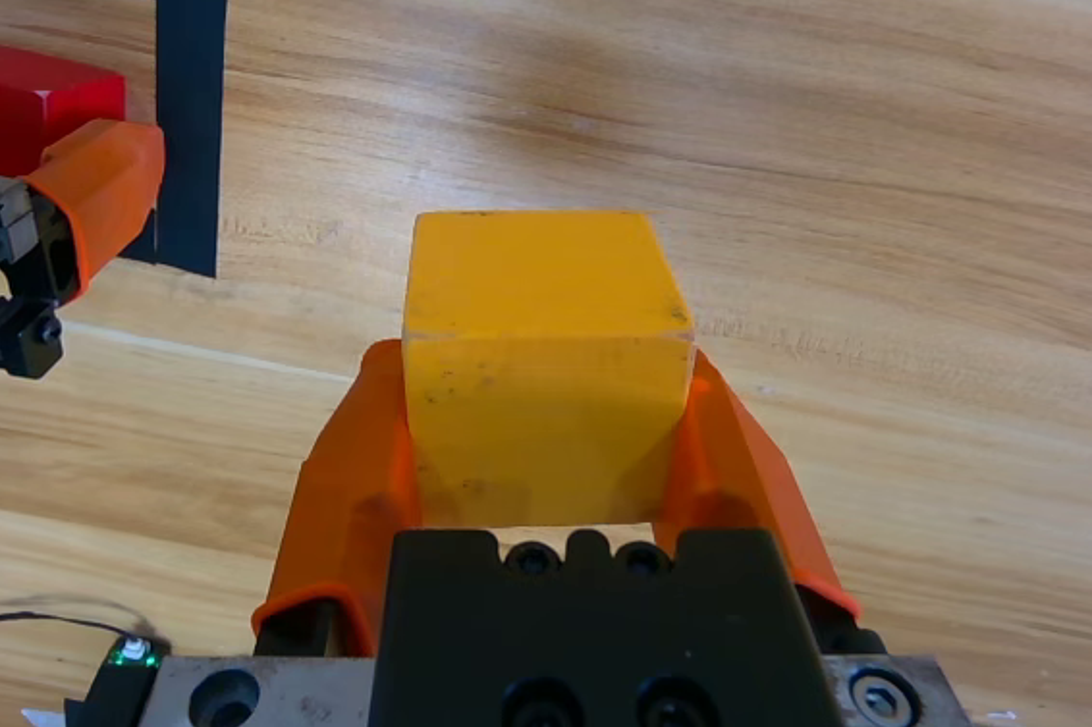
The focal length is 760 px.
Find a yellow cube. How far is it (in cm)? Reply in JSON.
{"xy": [546, 321], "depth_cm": 11.3}
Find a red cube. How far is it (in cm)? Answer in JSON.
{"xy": [2, 103], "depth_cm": 18.3}
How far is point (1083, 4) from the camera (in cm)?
19.8
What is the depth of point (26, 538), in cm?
30.4
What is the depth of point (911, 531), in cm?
27.8
